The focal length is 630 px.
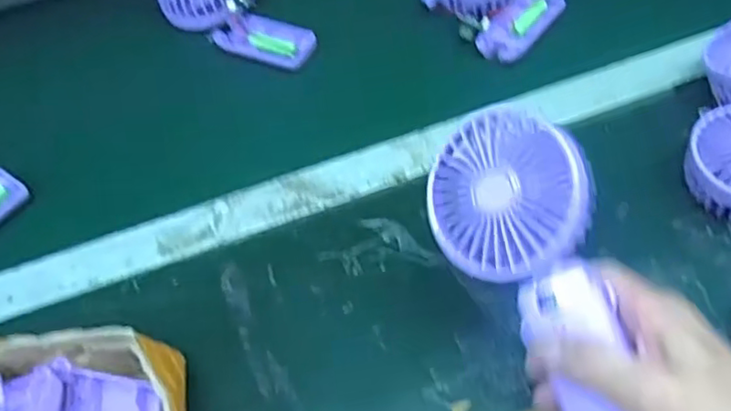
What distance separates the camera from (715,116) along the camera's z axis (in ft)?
1.440

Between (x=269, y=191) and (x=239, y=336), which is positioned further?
(x=269, y=191)

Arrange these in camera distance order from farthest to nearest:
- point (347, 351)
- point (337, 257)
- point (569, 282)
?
1. point (337, 257)
2. point (347, 351)
3. point (569, 282)

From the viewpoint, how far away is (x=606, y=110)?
502mm

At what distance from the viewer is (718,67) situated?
454 mm

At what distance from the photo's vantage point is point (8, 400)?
418 millimetres

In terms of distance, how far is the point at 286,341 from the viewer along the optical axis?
17.33 inches

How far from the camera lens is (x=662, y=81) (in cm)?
51.3

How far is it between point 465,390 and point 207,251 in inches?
8.67

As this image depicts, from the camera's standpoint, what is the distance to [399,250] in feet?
1.526

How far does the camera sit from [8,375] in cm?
41.8

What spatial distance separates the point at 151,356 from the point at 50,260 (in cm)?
18.3

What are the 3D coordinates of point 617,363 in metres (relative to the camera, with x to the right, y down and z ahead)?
(0.109, 0.068, 0.268)

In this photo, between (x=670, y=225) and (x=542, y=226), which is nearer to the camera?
(x=542, y=226)

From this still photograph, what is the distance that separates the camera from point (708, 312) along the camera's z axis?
1.316 feet

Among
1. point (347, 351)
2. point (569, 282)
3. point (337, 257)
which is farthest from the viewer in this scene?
point (337, 257)

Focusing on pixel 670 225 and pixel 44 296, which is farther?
pixel 44 296

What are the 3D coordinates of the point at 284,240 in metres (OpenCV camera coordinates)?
(-0.060, 0.026, 0.490)

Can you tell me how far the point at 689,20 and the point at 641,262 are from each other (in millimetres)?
414

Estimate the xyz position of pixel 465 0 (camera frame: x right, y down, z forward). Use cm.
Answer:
(9.5, -19.4, 58.3)

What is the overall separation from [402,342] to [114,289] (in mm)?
218

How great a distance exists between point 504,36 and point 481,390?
1.075ft

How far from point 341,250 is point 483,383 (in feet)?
0.468
